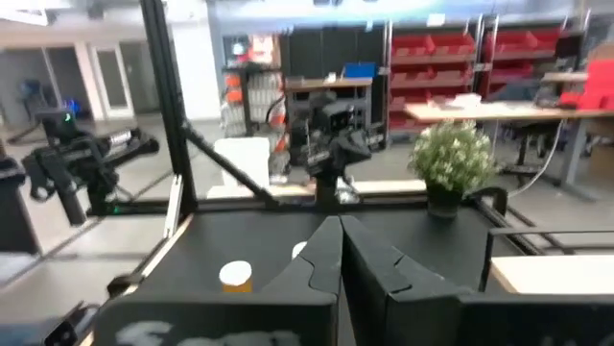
> What's the camera depth reading for the white cap at column 235, row 272, in centimetres? No need to be exact. Return JSON.
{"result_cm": 46}
> is the white cap at column 235, row 272 over 11 centimetres wide
Return JSON.
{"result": false}
